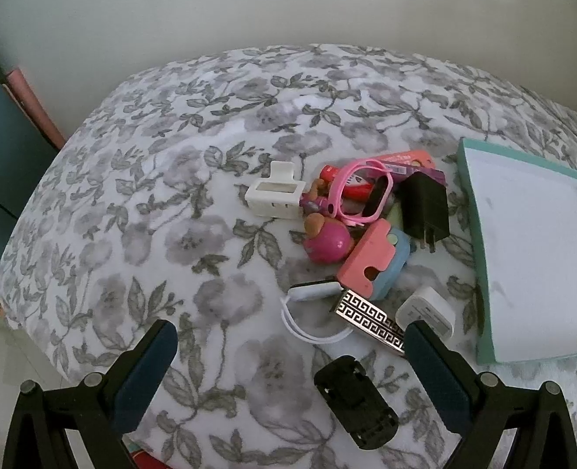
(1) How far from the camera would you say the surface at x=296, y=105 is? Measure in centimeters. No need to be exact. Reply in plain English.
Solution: The camera is separated from the surface at x=296, y=105 by 34 centimeters.
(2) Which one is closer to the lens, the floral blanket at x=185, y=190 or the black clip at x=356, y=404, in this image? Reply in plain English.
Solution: Comparing the floral blanket at x=185, y=190 and the black clip at x=356, y=404, the smaller distance from the camera belongs to the black clip.
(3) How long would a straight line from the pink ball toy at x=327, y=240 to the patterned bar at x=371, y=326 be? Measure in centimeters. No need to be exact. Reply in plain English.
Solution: The estimated distance from the patterned bar at x=371, y=326 to the pink ball toy at x=327, y=240 is 7 centimeters.
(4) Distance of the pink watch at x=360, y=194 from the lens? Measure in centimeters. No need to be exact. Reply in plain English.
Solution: Seen from the camera, the pink watch at x=360, y=194 lies at a depth of 25 centimeters.
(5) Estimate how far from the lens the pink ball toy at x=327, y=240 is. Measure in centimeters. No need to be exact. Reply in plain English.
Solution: The camera is separated from the pink ball toy at x=327, y=240 by 21 centimeters.
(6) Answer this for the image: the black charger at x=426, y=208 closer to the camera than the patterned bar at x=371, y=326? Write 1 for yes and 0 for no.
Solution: 0
